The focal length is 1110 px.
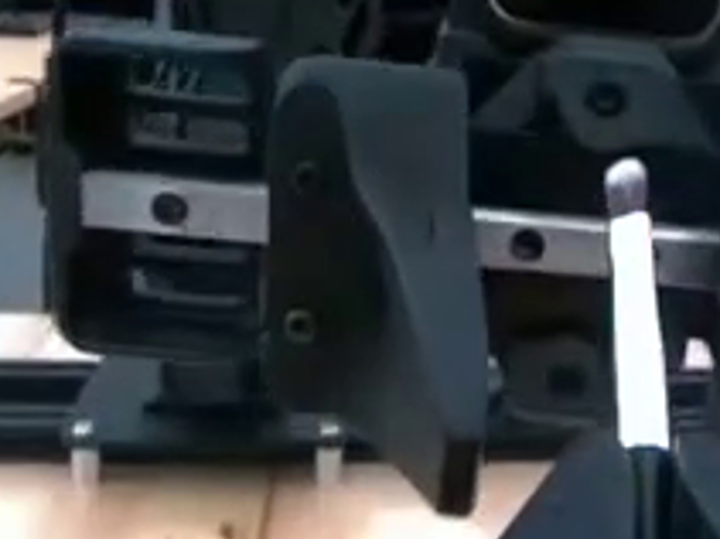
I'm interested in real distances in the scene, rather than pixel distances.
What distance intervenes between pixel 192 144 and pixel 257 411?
1.124 ft

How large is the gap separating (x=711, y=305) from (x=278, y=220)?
2.97 inches

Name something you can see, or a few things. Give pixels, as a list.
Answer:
- thin light-handled brush (626,325)

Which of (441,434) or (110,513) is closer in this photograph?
(441,434)

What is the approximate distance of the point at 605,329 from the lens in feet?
0.642

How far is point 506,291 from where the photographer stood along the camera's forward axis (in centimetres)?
19.6

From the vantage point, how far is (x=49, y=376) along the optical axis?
0.573 metres

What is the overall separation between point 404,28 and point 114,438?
283 mm

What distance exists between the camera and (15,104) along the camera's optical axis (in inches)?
65.30

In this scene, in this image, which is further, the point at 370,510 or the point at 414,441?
the point at 370,510

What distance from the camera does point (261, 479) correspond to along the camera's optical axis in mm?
511

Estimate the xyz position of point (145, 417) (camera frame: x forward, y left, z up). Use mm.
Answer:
(525, 95, -68)

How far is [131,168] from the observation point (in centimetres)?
20.0

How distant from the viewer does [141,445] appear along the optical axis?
50.7cm

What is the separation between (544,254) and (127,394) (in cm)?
38.7

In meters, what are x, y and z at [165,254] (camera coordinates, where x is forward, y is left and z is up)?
(0.205, 0.033, 0.003)

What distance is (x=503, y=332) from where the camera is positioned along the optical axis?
0.657 feet
